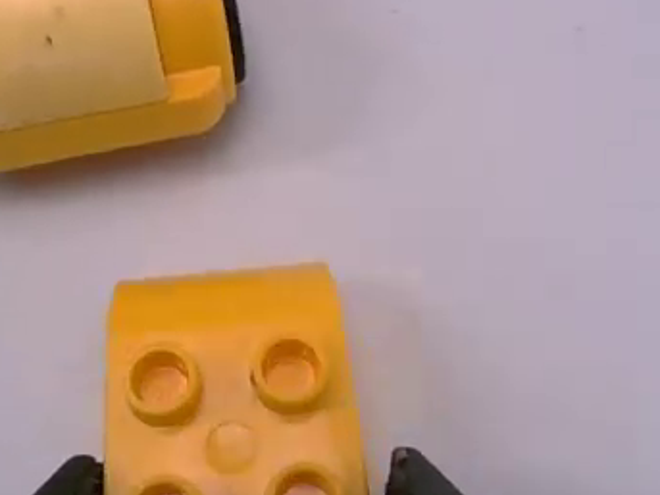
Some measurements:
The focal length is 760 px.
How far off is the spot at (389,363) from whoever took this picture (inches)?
4.7 inches
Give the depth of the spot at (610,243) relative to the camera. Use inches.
5.2 inches
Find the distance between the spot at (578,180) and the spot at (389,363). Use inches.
1.9 inches
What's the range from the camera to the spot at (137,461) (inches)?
3.5 inches
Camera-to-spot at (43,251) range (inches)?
5.0 inches
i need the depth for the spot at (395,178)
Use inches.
5.4 inches
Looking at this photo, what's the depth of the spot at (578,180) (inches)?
5.4 inches
